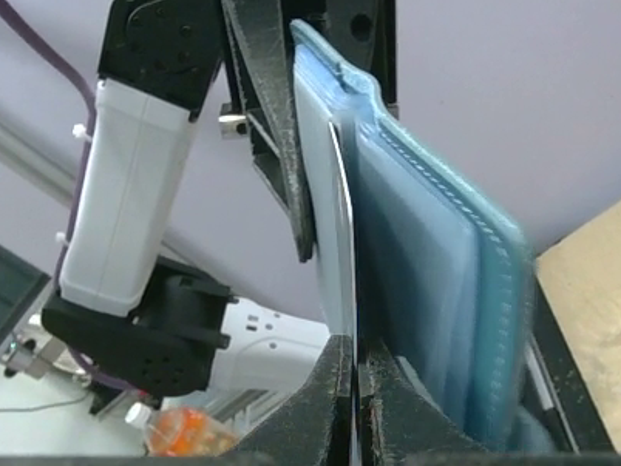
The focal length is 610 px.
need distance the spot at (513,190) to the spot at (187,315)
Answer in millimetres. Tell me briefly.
Around 451mm.

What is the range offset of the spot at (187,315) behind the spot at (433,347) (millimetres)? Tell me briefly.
Just about 348mm.

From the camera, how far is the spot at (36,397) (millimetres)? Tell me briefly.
About 2606mm from the camera.

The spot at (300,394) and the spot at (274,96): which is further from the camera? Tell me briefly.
The spot at (274,96) is further away.

